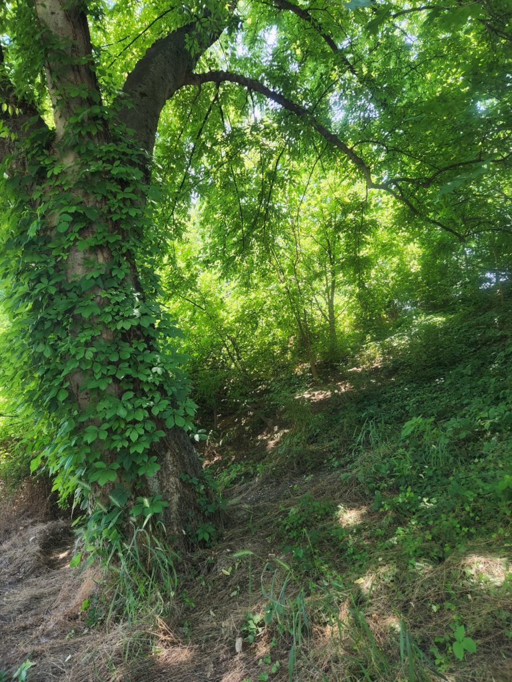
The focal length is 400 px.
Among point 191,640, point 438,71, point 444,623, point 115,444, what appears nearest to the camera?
point 444,623

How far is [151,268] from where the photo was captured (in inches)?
133

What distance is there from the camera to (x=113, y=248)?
3080 mm

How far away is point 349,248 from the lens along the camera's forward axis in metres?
6.78

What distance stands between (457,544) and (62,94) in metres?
4.12

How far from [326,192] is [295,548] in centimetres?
634

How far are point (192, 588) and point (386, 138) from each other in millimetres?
5470

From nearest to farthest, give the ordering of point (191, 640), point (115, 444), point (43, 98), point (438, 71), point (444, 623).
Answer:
point (444, 623)
point (191, 640)
point (115, 444)
point (43, 98)
point (438, 71)

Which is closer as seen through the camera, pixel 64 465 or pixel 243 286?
pixel 64 465

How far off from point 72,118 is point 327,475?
150 inches

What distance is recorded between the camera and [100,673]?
219 centimetres

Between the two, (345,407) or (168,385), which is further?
(345,407)

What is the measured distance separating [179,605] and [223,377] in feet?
14.4

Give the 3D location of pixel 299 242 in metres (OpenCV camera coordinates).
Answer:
(0.79, -1.79, 7.29)

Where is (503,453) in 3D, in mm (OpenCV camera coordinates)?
(1852, 840, 3012)

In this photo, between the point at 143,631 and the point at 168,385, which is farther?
the point at 168,385

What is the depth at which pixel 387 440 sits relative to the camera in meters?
4.13

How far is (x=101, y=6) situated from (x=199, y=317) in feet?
13.2

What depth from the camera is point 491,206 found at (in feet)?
17.4

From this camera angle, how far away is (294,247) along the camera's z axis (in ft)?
23.5

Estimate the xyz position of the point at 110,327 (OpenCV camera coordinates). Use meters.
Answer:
(-1.05, -0.10, 2.91)

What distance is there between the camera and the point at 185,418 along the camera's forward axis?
339cm

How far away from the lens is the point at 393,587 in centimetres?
222
